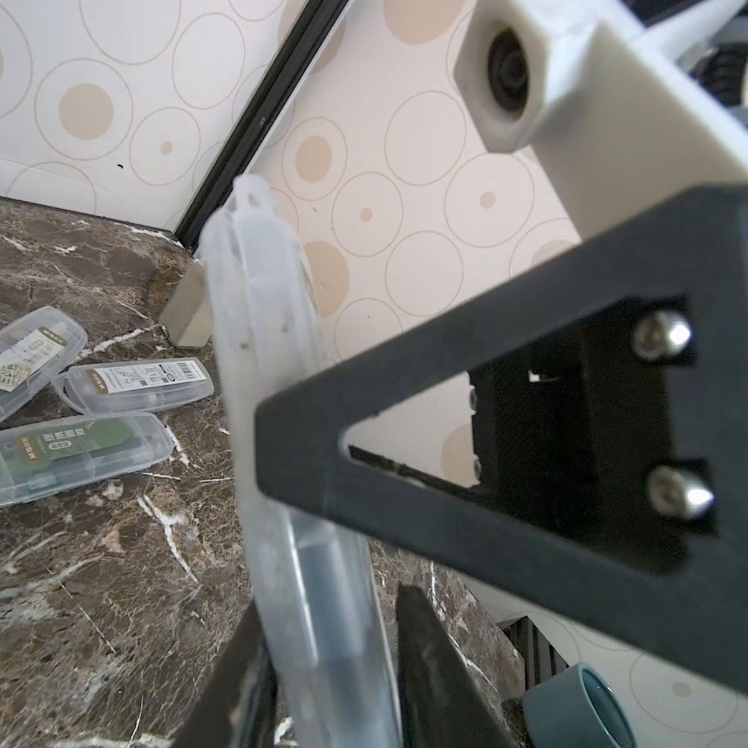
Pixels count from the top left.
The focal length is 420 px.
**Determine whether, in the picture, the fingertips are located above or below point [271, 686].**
Above.

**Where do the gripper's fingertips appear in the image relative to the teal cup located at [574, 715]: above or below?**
Above.

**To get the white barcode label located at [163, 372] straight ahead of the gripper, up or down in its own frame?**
Down.

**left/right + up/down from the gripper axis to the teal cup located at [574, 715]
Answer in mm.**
Right by 219 millimetres, then down by 345 millimetres.

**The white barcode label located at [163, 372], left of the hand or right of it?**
Left.

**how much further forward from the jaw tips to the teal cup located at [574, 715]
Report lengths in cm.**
14.5 centimetres.

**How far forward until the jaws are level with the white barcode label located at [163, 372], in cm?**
27.1 centimetres.

